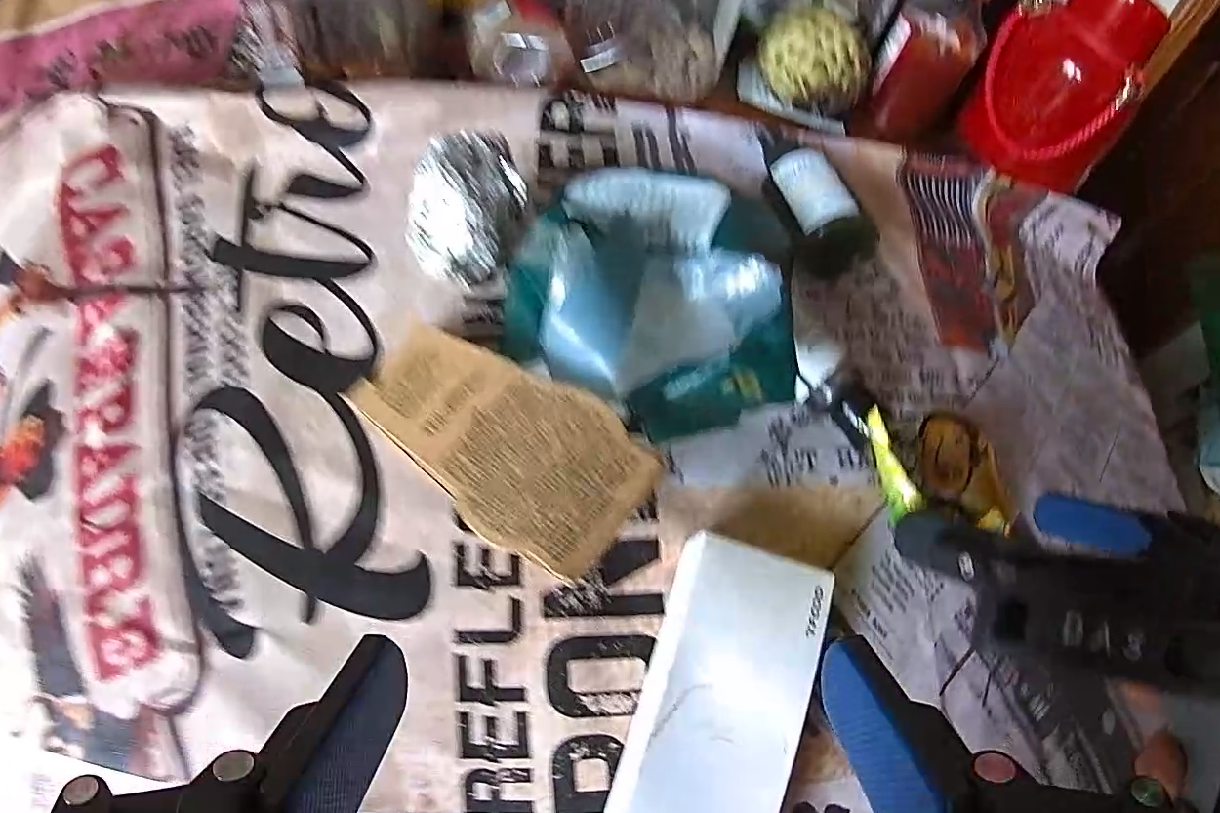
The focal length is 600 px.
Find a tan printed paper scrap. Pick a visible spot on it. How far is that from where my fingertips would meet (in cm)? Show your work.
Where the fingertips would meet: at (614, 640), depth ≈ 13.1 cm
Tan printed paper scrap: at (516, 440), depth ≈ 15.9 cm
Ahead = object depth - fingertip depth = 15.9 - 13.1 = 2.8 cm
Right of the fingertips ≈ -2.6 cm
Down from the fingertips ≈ -4.6 cm
Distance = sqrt(ahead^2 + right^2 + down^2) = sqrt(2.8^2 + (-2.6)^2 + (-4.6)^2) = 6.0 cm
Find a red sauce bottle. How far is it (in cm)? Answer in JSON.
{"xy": [925, 42], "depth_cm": 26.1}
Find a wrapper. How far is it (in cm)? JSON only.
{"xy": [955, 462], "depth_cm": 21.0}
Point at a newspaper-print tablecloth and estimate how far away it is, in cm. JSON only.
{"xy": [126, 403], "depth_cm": 18.8}
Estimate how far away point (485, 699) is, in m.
0.178
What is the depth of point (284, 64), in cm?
19.4
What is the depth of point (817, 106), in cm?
29.9
